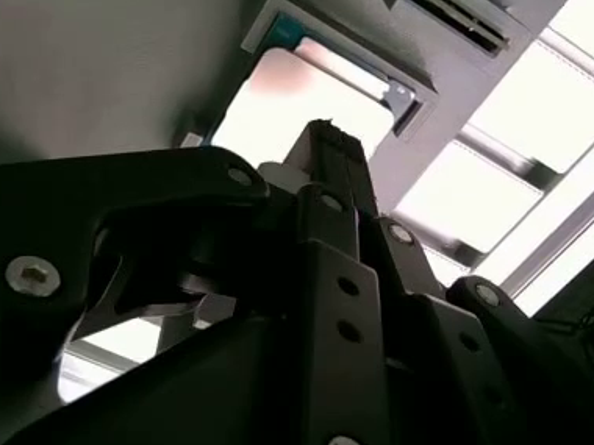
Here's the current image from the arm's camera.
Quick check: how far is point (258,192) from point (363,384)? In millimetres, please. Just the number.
48
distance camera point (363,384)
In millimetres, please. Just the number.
77
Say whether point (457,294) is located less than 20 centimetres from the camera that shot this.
Yes.
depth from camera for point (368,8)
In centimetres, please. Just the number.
17.5
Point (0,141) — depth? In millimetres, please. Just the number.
195
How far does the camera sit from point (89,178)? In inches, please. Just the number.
3.8
